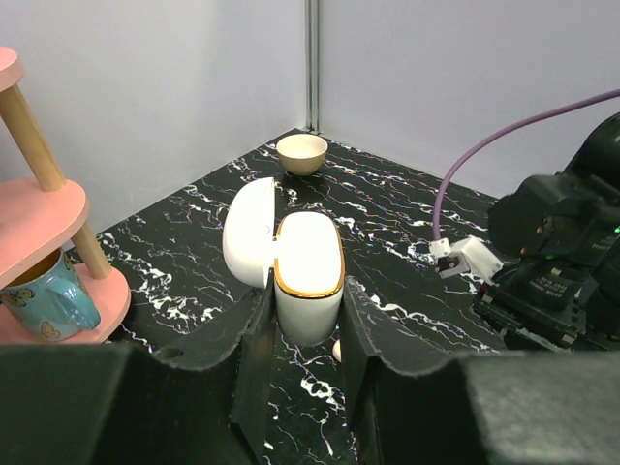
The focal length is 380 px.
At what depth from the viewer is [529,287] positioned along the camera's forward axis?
0.377m

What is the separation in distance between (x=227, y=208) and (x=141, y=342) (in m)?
0.327

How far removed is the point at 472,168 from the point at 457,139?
7.6 centimetres

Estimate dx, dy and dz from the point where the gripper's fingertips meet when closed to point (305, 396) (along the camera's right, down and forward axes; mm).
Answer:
(-5, 184, 328)

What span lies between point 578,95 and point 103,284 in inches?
34.69

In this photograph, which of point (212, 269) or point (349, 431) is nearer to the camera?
point (349, 431)

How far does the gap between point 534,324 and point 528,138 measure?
532 millimetres

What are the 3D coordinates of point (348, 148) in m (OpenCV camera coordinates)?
(0.095, -0.225, 0.970)

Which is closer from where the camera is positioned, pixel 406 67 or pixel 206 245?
pixel 206 245

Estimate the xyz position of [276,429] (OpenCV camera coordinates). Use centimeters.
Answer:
(-4.1, 23.0, 44.6)

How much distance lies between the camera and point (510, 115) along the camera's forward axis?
764mm

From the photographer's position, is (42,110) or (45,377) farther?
(42,110)

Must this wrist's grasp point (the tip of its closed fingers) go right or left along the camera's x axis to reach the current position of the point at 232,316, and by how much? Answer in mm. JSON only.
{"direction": "left", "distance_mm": 19}

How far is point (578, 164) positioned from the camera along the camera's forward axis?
13.31 inches

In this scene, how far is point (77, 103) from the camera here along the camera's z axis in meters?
0.601

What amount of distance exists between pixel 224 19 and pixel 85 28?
0.895 ft

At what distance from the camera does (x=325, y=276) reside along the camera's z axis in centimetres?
11.9

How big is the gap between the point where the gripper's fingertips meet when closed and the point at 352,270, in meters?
0.501

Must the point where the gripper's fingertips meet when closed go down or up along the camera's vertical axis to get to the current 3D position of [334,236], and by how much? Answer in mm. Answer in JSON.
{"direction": "up", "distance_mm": 19}

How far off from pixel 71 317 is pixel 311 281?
1.595ft

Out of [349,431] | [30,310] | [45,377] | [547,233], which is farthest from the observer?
[30,310]

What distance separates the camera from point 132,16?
0.611 m

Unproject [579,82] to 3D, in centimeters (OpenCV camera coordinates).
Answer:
(48.0, -27.4, 66.7)

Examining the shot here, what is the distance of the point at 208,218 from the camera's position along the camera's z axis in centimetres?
75.5

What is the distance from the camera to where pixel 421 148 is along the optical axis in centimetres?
92.7

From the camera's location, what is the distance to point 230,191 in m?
0.827

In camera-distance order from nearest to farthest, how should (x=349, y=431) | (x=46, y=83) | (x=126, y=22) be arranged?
(x=349, y=431) < (x=46, y=83) < (x=126, y=22)
